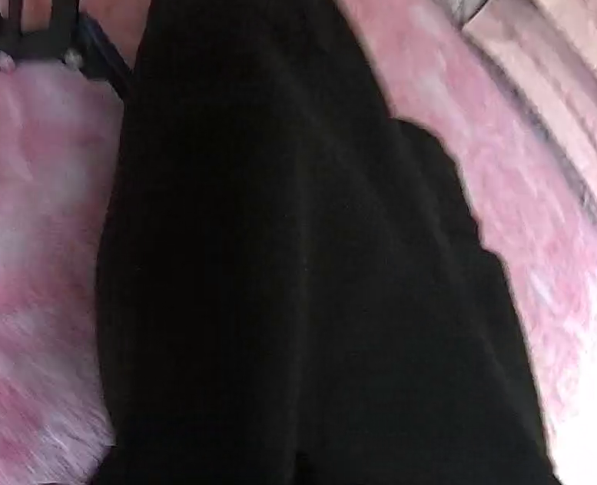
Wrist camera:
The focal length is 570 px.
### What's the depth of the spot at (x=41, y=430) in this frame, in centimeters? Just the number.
15.6

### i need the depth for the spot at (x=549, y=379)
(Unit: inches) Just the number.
16.5

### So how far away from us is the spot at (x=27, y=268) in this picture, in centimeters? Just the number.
17.7

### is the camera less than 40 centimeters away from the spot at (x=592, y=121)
Nope

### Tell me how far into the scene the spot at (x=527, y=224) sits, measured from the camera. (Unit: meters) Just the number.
0.521

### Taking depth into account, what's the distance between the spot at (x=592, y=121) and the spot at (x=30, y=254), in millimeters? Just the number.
677

